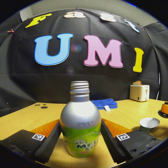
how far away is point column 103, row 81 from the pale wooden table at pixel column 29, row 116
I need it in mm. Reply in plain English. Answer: They're about 590 mm apart.
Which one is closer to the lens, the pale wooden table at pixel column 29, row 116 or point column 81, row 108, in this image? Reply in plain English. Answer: Closer: point column 81, row 108
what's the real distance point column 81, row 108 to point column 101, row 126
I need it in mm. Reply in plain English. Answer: approx 64 mm
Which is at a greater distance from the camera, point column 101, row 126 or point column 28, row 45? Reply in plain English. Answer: Point column 28, row 45 is farther.
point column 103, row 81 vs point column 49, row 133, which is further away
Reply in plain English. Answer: That's point column 103, row 81.
